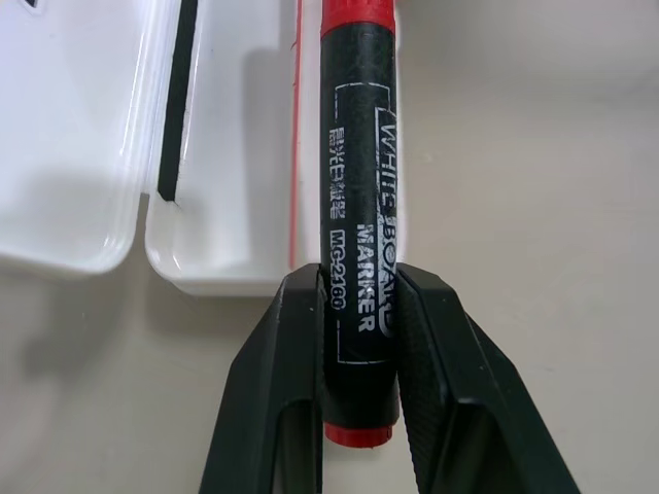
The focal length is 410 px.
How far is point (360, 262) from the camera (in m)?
0.086
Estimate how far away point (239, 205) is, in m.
0.180
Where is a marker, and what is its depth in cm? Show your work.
Position in the image: (357, 33)
Edges: (321, 223), (395, 223)
Size in the image = 395 − 321 = 74 px
Real size ≈ 1.6 cm
Depth = focal length × real size ÷ size in the image = 410 × 1.6 ÷ 74 = 8.9 cm
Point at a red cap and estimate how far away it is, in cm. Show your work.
Position in the image: (383, 15)
Edges: (322, 18), (393, 18)
Size in the image = 393 − 322 = 71 px
Real size ≈ 1.7 cm
Depth = focal length × real size ÷ size in the image = 410 × 1.7 ÷ 71 = 9.8 cm
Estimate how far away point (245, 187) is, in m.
0.182
